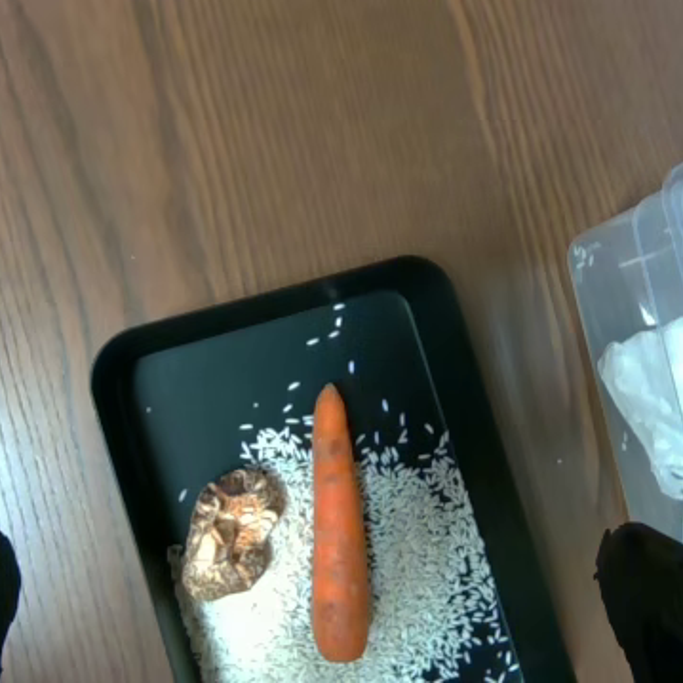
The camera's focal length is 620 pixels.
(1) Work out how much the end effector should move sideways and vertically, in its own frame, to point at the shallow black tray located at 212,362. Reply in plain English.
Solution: The alignment correction needed for the shallow black tray located at 212,362 in the end effector's frame is 51 mm left and 81 mm down.
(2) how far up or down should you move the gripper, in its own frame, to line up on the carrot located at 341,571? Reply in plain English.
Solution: In the gripper's frame, the carrot located at 341,571 sits relative to its pointing line, up or down, at 164 mm down.
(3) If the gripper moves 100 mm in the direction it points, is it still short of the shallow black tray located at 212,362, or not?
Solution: yep
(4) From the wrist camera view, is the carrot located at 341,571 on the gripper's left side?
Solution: nope
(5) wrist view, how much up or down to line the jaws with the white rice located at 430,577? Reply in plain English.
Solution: In the wrist camera image, the vertical offset of the white rice located at 430,577 from the gripper's pointing line is 193 mm down.
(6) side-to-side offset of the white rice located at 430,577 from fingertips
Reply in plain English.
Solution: The side-to-side move that centers the gripper on the white rice located at 430,577 is 67 mm right.
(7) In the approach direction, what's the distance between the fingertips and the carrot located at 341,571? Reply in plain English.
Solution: The approach-axis offset between the TCP and the carrot located at 341,571 is 153 mm.
